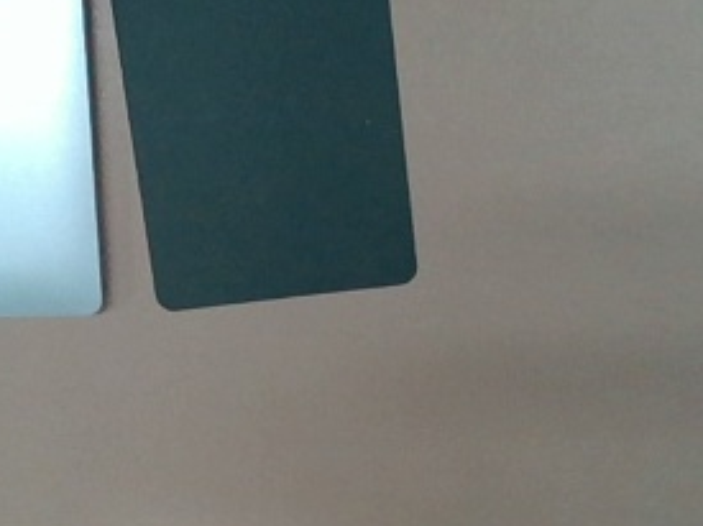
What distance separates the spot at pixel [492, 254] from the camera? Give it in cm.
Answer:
62.2
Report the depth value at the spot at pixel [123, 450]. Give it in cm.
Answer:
63.4
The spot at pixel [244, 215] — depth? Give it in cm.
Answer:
61.2
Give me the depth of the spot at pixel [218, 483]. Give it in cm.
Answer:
64.0
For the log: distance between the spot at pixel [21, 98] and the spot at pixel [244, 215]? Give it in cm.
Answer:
15.2
